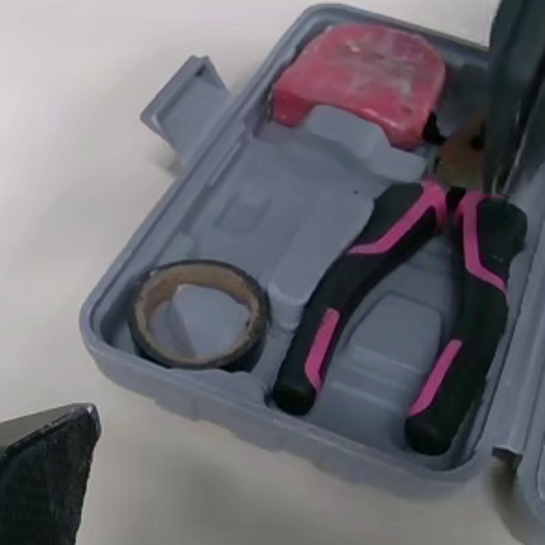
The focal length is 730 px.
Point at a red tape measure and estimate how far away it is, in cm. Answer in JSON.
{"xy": [355, 72], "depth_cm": 28.3}
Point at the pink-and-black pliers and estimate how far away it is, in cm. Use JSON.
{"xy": [483, 307], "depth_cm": 21.6}
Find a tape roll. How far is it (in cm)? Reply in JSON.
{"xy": [202, 311], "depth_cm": 22.4}
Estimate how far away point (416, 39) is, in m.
0.297
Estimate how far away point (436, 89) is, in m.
0.282
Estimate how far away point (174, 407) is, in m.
0.207
